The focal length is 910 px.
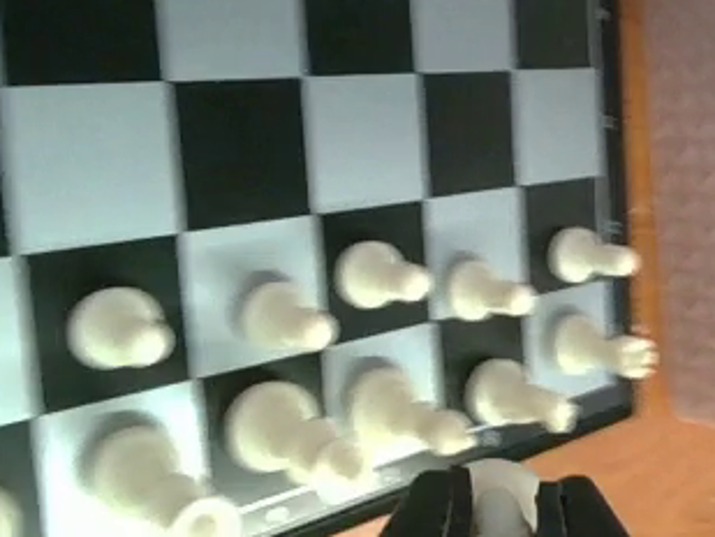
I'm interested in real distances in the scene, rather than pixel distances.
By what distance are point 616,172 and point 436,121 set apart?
0.069m

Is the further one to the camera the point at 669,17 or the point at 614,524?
the point at 669,17

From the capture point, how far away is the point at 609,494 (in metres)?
0.303

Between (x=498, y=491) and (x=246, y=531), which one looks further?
(x=246, y=531)

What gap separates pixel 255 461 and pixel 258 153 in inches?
2.64

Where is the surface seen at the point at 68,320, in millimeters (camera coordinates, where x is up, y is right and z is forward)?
(-10, -55, 187)

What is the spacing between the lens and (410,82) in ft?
0.728

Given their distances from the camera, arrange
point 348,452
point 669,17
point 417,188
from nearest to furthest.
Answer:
point 348,452 < point 417,188 < point 669,17

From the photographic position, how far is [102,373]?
19.3 centimetres

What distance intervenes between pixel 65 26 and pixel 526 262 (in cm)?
13.2

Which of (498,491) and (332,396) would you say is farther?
(332,396)

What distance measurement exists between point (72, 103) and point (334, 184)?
60mm

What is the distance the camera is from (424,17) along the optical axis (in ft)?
0.727

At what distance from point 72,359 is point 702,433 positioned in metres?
0.233

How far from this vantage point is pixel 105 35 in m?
0.184

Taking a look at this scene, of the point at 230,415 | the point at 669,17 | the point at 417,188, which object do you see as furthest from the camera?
the point at 669,17

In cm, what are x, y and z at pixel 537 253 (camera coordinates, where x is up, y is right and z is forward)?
(0.4, 5.1, 25.1)

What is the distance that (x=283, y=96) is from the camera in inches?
8.06

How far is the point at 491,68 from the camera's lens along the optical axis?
0.235 metres

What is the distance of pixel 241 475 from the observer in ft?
0.693

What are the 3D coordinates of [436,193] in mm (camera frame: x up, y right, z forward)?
(19, 20, 230)

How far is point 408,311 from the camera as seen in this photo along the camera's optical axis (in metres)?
0.230

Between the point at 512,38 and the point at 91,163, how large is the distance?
0.374 feet
